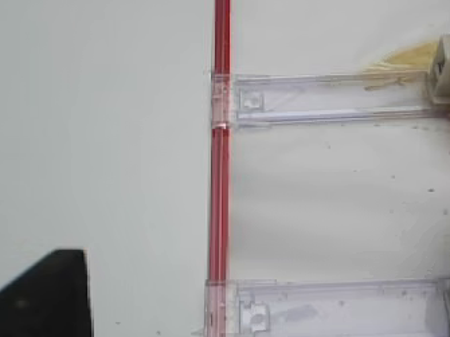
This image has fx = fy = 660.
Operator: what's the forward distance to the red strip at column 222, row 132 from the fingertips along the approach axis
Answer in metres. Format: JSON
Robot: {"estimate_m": 0.253}
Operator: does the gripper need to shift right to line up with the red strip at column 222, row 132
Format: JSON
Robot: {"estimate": false}
